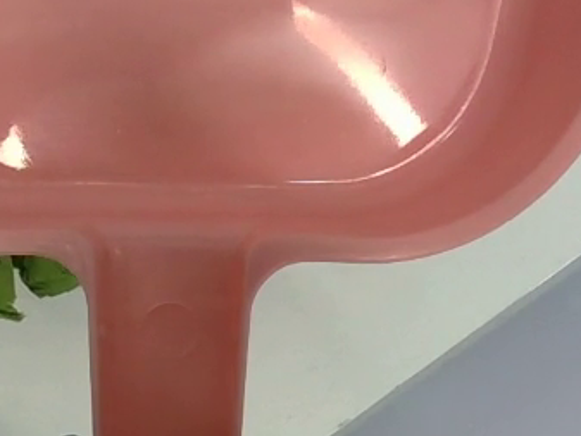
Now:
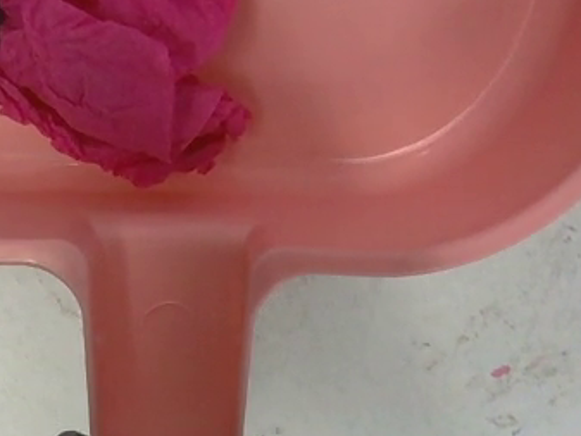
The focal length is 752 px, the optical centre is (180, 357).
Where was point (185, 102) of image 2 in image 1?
moved
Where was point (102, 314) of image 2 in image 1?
moved
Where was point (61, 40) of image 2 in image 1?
moved
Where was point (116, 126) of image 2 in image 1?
moved
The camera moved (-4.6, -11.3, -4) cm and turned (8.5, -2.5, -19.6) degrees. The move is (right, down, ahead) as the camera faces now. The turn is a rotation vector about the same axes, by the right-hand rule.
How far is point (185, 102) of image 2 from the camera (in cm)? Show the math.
Same point in image 1: it moved, so can't triangulate
Depth by eye ≈ 12.3 cm
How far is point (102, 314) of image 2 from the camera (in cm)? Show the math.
Same point in image 1: it moved, so can't triangulate
Depth by eye ≈ 11.1 cm
